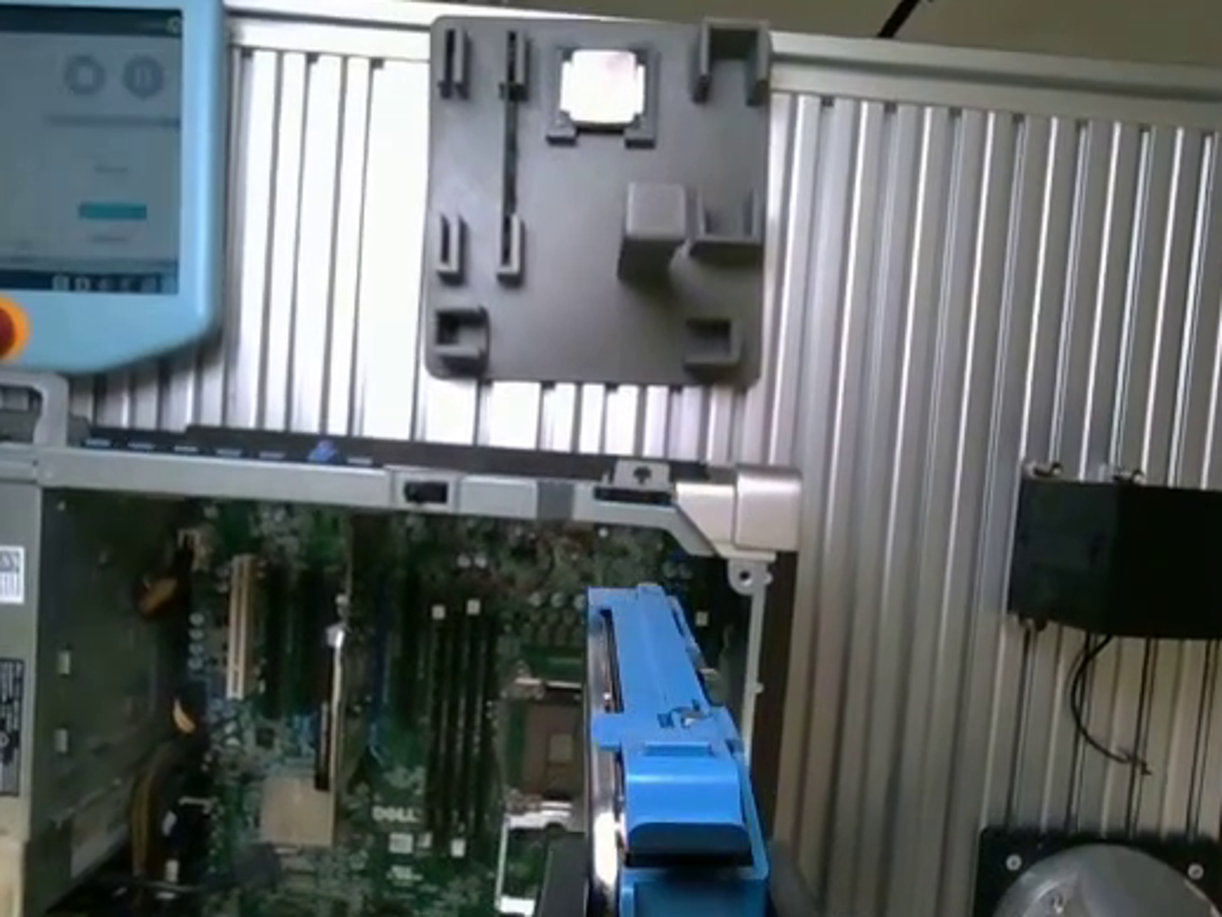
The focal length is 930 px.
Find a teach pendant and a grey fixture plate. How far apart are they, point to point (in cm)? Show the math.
Teach pendant: pixel (34, 157), depth: about 53.5 cm
Grey fixture plate: pixel (596, 206), depth: about 56.6 cm
Difference across the image: about 32.8 cm
Depth difference = 56.6 - 53.5 = 3.1 cm
Straight-line distance = sqrt(difference across the image^2 + depth difference^2) = sqrt(32.8^2 + 3.1^2) = 32.9 cm
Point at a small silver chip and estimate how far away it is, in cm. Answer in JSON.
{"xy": [608, 88], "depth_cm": 54.9}
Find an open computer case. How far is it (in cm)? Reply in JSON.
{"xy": [696, 504], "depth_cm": 41.7}
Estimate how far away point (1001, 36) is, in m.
1.409
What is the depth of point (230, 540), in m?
0.563
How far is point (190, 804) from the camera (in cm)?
56.4
